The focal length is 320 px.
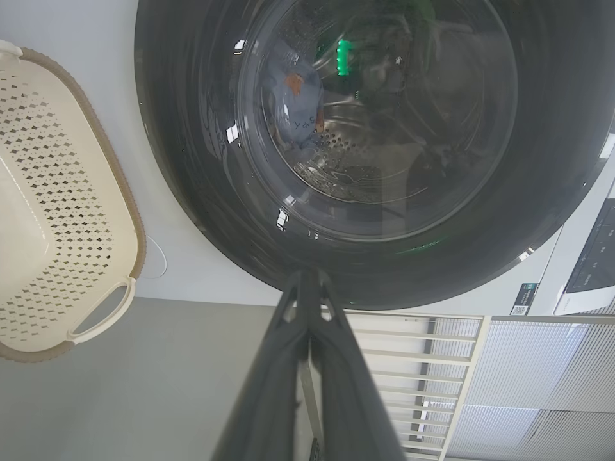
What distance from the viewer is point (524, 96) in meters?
0.274

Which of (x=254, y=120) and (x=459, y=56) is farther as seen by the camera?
(x=254, y=120)

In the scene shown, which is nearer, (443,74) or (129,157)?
(443,74)

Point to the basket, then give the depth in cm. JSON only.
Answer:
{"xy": [119, 191], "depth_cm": 41.6}

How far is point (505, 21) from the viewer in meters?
0.254

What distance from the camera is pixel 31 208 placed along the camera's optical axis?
16.62 inches

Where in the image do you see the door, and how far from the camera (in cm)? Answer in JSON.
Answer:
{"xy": [560, 160], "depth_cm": 27.7}

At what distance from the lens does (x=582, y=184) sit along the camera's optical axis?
274mm

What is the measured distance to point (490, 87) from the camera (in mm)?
288

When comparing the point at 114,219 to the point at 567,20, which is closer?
the point at 567,20

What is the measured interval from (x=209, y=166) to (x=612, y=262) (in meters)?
0.513

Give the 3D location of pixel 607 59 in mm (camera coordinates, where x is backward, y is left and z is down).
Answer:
(-221, -236, -135)

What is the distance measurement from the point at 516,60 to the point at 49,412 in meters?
0.707

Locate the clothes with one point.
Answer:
(295,109)

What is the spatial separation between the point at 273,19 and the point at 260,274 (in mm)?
297

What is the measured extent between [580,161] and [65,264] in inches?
24.67

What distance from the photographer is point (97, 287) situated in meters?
0.406

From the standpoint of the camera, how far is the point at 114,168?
0.402 meters

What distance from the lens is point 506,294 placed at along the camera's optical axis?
1.366 ft

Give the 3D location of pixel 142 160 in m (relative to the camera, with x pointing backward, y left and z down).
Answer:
(-0.403, 0.214, -0.090)
